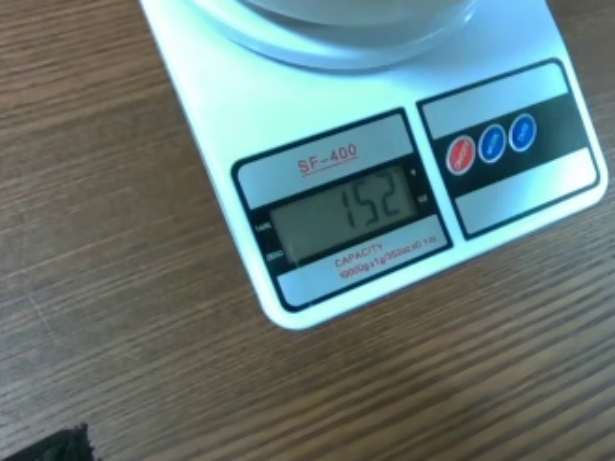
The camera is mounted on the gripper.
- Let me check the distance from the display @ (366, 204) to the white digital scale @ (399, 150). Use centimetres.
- approx 2.4 cm
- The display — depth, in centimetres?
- Roughly 21.9 cm from the viewpoint.
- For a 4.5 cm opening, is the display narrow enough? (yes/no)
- yes
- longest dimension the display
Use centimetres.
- close to 5.0 cm
